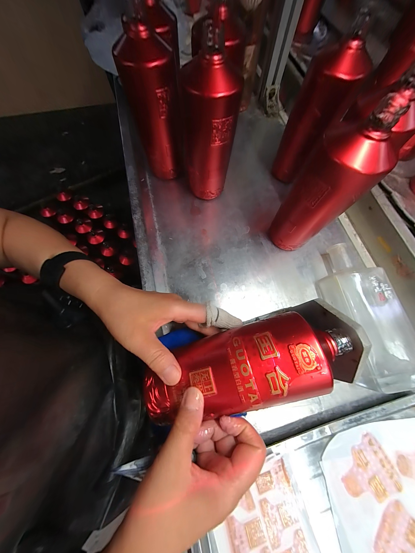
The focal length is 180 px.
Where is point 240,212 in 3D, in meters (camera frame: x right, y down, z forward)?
(0.071, -0.137, 0.384)

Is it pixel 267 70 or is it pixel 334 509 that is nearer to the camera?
pixel 334 509

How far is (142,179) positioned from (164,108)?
0.483ft

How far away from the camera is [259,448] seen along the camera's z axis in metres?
0.155

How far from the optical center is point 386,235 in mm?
357

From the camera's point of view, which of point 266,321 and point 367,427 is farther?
point 367,427

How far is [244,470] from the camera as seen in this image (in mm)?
144

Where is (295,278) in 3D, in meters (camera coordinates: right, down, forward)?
(0.164, 0.003, 0.338)

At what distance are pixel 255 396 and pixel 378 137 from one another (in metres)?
0.283

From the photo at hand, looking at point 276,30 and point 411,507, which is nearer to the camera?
point 411,507

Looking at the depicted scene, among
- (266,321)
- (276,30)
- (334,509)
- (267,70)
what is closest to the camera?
(266,321)

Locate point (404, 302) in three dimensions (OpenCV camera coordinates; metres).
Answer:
(0.380, 0.049, 0.348)

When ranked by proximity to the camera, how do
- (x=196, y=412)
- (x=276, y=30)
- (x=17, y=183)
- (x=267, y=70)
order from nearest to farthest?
(x=196, y=412), (x=276, y=30), (x=267, y=70), (x=17, y=183)

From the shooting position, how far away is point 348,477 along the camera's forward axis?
0.786 ft

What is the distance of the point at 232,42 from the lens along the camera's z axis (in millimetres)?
279

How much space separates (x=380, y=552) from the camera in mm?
217

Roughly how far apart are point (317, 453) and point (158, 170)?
54.5 cm

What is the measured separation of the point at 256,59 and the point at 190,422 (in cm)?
75.0

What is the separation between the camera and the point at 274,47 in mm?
447

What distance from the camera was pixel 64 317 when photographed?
0.785 feet

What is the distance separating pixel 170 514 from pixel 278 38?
82.0cm

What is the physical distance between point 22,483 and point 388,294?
1.575ft

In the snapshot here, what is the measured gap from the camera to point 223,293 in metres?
0.320
